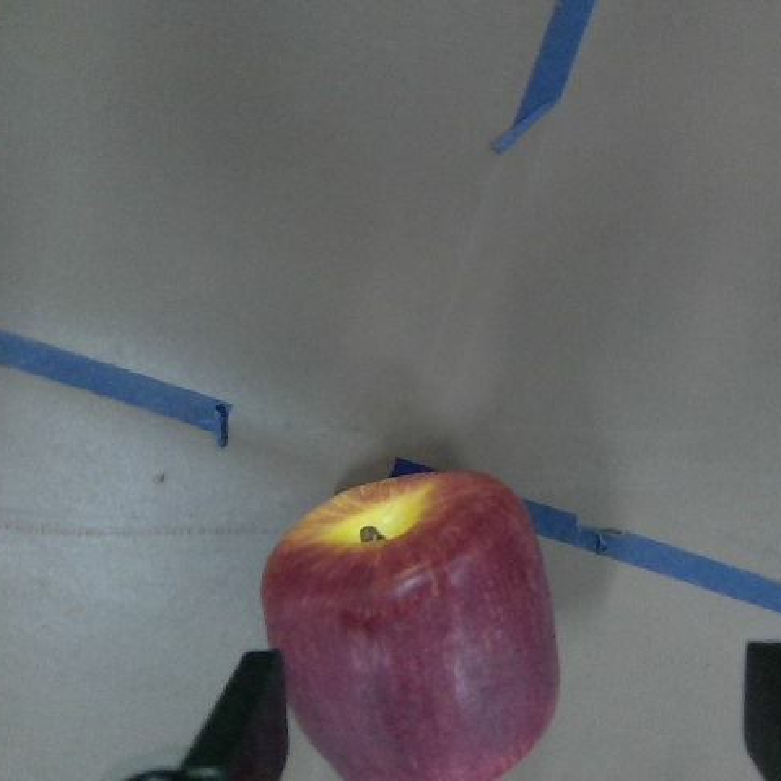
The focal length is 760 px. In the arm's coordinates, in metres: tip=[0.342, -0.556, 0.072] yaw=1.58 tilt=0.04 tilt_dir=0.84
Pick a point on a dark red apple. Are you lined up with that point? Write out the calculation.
Dark red apple: pixel (409, 606)
Spot straight below the gripper: (503, 631)
Offset right in the image ~ -0.022 m
Offset up in the image ~ 0.009 m
Image right, in the arm's axes = (cos(yaw), sin(yaw)) = (cos(1.58), sin(1.58)) = (-0.009, 1.000)
Image up, in the arm's axes = (-sin(yaw), cos(yaw)) = (-1.000, -0.009)
Move = offset right * image right + offset up * image up = -0.022 * (-0.009, 1.000) + 0.009 * (-1.000, -0.009) = (-0.009, -0.022) m
Target = tip + move = (0.342, -0.556) + (-0.009, -0.022) = (0.333, -0.578) m
Length of the move = sqrt((-0.009)**2 + (-0.022)**2) = 0.024 m
Lined up (within 0.02 m)? 0.024 >= 0.02, so no
